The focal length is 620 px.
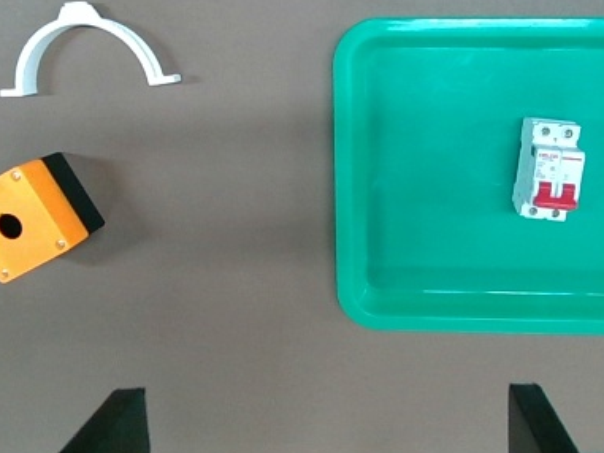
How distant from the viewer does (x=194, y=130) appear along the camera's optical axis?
0.54 m

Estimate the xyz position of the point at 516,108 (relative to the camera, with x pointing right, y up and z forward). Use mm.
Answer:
(177, 98, 488)

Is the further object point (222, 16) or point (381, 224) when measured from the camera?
point (381, 224)

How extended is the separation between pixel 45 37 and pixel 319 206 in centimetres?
26.8

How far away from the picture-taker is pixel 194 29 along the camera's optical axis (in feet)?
1.68

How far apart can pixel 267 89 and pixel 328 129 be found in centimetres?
6.2

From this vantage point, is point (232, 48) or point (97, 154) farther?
point (97, 154)

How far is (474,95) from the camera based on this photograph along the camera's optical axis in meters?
0.49

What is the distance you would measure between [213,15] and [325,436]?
40.7 cm

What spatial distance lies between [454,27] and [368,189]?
154mm

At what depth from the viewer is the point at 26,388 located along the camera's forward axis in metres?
0.65

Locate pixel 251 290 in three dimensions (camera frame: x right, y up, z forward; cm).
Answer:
(-4.5, -5.8, 57.9)

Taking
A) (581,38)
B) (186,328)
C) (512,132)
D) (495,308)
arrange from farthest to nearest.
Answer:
(186,328) → (495,308) → (512,132) → (581,38)

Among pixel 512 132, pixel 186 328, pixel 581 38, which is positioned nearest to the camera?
pixel 581 38

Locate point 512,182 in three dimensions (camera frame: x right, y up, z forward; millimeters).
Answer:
(180, 37, 508)

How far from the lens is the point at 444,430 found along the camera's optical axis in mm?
594

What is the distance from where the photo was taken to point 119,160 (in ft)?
1.83

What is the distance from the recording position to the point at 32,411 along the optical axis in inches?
25.93

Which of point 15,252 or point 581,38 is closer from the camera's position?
point 581,38

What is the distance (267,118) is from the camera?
525 millimetres

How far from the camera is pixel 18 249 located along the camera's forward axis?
1.729 ft

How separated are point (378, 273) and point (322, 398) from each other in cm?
14.0

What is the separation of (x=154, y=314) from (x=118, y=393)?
0.46 meters
